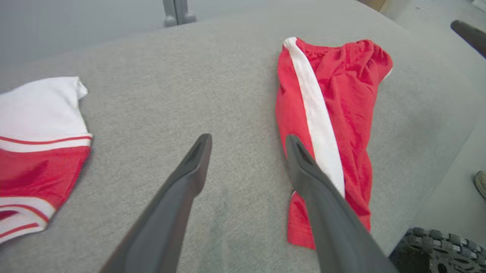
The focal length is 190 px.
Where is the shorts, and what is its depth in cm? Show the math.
Location: (341, 95)
Endpoints: (277, 122), (370, 135)
Size in the image = √((370 − 277)² + (135 − 122)²) = 94 px
True size ≈ 11.2 cm
Distance from the camera = focal length × true size ÷ size in the image = 190 × 11.2 ÷ 94 = 22.6 cm
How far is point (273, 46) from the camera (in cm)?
34.0
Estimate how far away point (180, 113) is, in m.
0.24
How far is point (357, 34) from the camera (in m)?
0.42
